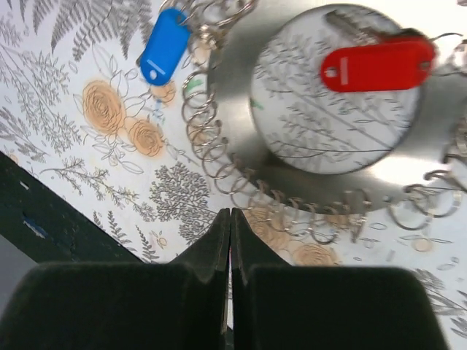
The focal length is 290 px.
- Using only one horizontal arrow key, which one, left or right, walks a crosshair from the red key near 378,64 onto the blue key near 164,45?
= left
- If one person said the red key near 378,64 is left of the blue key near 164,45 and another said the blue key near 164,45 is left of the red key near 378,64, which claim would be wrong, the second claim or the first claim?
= the first claim
